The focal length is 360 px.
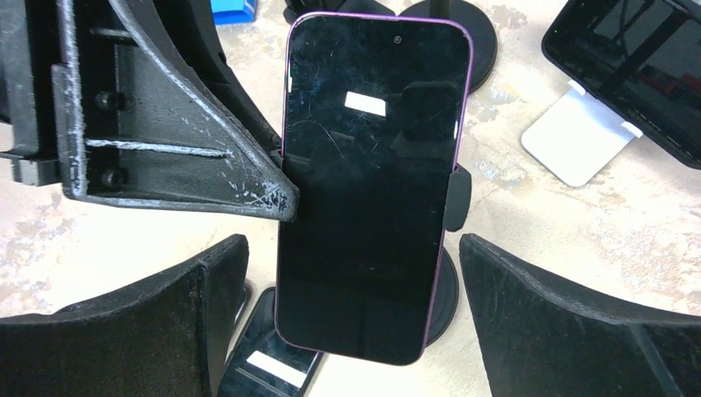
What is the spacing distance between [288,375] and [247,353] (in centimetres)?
4.2

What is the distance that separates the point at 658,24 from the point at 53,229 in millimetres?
577

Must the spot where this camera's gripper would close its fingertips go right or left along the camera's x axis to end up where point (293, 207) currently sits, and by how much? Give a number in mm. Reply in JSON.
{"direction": "left", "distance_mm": 24}

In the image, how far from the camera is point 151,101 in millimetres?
137

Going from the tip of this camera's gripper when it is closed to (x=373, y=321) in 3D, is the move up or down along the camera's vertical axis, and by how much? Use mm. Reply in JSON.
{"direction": "down", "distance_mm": 37}

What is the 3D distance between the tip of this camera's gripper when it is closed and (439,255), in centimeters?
3.7

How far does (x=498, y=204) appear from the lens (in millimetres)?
316

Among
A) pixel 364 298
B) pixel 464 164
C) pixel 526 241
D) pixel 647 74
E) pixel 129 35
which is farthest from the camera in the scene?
pixel 464 164

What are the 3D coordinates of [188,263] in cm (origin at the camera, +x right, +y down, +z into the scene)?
(-5.2, 1.8, 11.0)

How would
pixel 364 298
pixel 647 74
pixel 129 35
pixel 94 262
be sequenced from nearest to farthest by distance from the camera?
pixel 129 35
pixel 364 298
pixel 647 74
pixel 94 262

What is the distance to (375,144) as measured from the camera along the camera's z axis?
0.473 ft

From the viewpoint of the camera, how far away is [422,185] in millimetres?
145

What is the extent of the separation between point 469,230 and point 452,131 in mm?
194

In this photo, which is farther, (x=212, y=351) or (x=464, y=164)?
(x=464, y=164)

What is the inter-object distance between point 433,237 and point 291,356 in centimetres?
22.1

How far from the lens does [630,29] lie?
0.769 ft

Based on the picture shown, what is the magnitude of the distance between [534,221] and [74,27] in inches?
12.55

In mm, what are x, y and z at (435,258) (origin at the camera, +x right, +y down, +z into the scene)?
(32, 22, 150)

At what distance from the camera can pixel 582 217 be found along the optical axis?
0.301 meters

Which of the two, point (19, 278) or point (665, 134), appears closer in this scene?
point (665, 134)

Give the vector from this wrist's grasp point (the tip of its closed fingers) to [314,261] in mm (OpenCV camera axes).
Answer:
(-17, 10, 9)

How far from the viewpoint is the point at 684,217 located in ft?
0.941

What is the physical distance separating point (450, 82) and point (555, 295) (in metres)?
0.086

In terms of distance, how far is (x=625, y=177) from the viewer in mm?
301

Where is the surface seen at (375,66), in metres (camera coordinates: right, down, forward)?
(0.007, -0.054, 0.139)

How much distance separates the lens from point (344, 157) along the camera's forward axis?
14.7 centimetres

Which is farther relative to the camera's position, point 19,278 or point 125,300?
point 19,278
